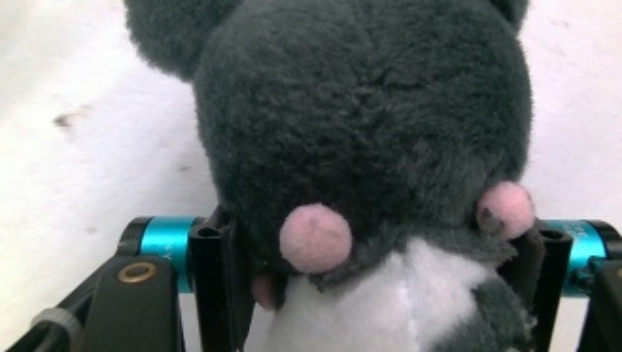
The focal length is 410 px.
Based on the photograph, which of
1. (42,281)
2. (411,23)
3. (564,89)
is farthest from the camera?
(564,89)

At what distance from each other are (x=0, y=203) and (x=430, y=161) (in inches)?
5.95

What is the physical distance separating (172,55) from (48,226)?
10.3cm

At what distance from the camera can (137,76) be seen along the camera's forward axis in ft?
0.528

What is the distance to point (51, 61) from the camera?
0.531ft

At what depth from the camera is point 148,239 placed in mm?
86

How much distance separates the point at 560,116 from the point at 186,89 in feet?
0.490

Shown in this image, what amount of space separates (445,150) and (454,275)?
0.064 ft

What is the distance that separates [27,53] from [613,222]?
0.769ft

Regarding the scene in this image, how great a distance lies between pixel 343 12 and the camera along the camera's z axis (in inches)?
2.12

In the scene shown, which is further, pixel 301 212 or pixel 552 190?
pixel 552 190

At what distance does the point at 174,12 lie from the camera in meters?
0.070

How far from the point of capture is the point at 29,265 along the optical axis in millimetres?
137

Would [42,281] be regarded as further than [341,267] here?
Yes

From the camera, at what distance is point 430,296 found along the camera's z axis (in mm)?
61

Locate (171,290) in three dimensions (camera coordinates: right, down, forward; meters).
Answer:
(-0.022, 0.018, 0.065)

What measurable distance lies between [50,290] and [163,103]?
7.5cm

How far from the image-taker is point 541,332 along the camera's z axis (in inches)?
3.15

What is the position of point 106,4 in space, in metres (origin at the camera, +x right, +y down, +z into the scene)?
(-0.085, -0.072, 0.171)

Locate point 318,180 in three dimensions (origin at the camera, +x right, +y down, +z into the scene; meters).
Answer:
(0.001, 0.001, 0.061)

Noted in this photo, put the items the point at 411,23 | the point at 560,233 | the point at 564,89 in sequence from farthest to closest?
the point at 564,89 → the point at 560,233 → the point at 411,23

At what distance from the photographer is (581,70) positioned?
17.0cm

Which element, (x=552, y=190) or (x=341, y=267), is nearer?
(x=341, y=267)
